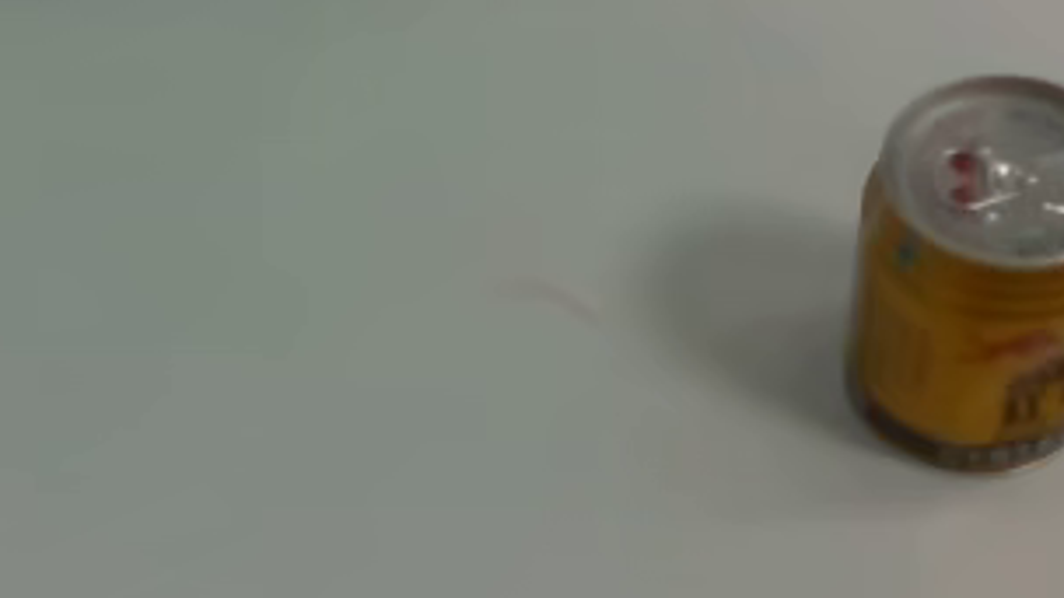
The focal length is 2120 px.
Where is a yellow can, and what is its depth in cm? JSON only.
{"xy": [1006, 180], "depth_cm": 51.7}
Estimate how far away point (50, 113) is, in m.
0.693
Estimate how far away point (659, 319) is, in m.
0.616
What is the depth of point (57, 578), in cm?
57.6
